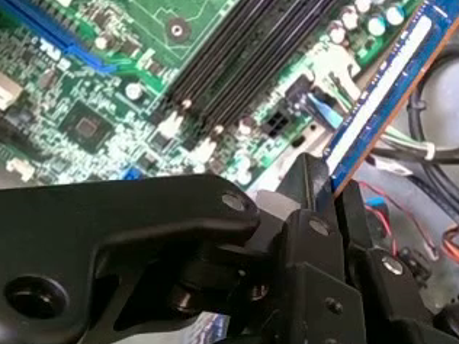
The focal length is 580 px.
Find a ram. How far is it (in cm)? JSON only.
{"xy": [391, 86], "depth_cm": 16.4}
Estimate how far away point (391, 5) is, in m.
0.271
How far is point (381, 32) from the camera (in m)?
0.271
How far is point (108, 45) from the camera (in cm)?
27.8
